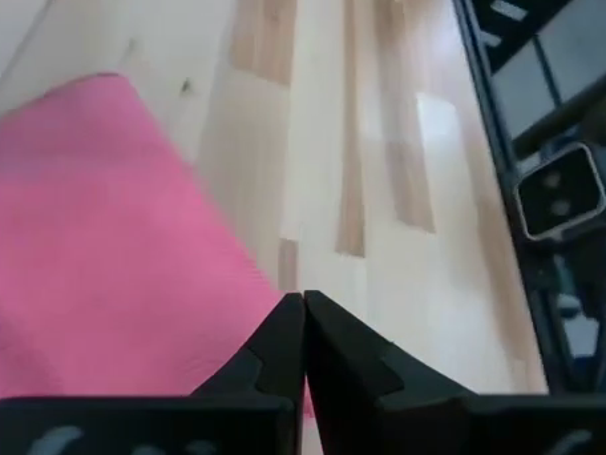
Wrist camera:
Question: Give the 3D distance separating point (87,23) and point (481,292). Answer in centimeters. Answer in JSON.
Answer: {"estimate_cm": 24.5}

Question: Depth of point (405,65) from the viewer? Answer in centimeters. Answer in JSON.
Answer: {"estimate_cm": 30.8}

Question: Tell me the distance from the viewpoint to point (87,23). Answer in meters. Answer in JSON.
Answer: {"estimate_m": 0.210}

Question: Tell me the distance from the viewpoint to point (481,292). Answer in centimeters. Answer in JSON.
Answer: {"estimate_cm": 23.0}

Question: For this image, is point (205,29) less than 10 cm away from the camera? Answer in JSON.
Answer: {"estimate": false}

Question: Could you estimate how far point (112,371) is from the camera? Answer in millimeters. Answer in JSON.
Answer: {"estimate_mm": 133}

